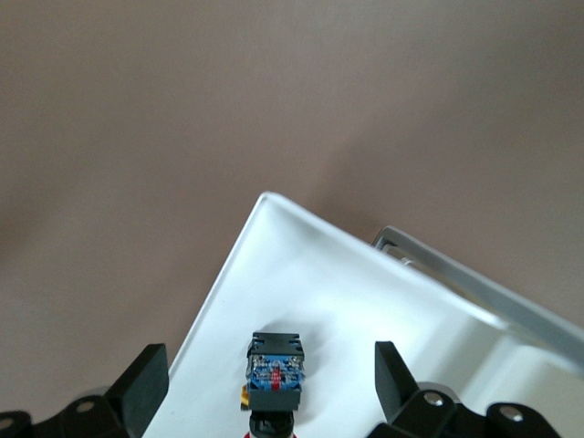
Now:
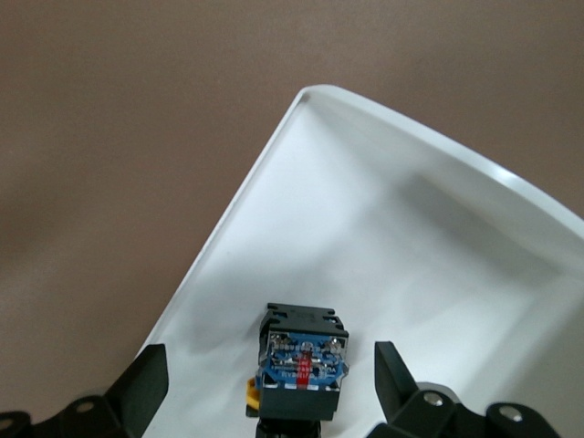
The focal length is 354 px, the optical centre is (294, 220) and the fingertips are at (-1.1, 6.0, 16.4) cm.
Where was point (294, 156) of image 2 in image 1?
[262, 236]
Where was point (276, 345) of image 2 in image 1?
[256, 363]
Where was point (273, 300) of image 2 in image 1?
[256, 330]
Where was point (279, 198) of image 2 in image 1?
[255, 263]
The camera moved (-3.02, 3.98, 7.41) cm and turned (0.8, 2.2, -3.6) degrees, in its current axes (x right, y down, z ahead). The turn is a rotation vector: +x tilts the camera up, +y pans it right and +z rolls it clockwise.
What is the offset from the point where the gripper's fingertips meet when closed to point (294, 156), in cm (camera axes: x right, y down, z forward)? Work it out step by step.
In image 1: (262, 236)
Lens distortion: small
Without the rotation = (262, 236) rotated by (-0.8, -2.2, 3.6) degrees = (247, 239)
Shift in y = 239 − 156 = 83 px
Pixels from centre = 239 − 220 = 19 px
Depth = (focal length × move down − pixels from centre × move ahead) / shift = (354 × 3.98 − 19 × 7.41) / 83 = (1408.92 − 140.79) / 83 = 1268.13 / 83 = 15.3 cm
Right of the camera = (x − centre x) × depth / focal length = (294 − 294) × 15.3 / 354 = 0.0 cm
Down from the camera = (y − centre y) × depth / focal length = (156 − 220) × 15.3 / 354 = -2.8 cm
From the fingertips = (right, down, depth) − fingertips = (0.0, -2.8, 15.3) − (-1.1, 6.0, 16.4) = (1.1, -8.8, -1.1) cm
Between the fingers? no
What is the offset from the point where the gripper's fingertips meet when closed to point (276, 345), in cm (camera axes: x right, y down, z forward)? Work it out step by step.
In image 1: (256, 363)
Lens distortion: small
Without the rotation = (256, 363) rotated by (-0.8, -2.2, 3.6) degrees = (233, 366)
Shift in x = 233 − 276 = -43 px
Pixels from centre = 233 − 294 = -61 px
Depth = (focal length × move right − pixels from centre × move ahead) / shift = (354 × (-3.02) − (-61) × 7.41) / (-43) = (-1069.08 − (-452.01)) / (-43) = -617.07 / (-43) = 14.4 cm
Right of the camera = (x − centre x) × depth / focal length = (276 − 294) × 14.4 / 354 = -0.7 cm
Down from the camera = (y − centre y) × depth / focal length = (345 − 220) × 14.4 / 354 = 5.1 cm
From the fingertips = (right, down, depth) − fingertips = (-0.7, 5.1, 14.4) − (-1.1, 6.0, 16.4) = (0.4, -0.9, -2.0) cm
Between the fingers? maybe
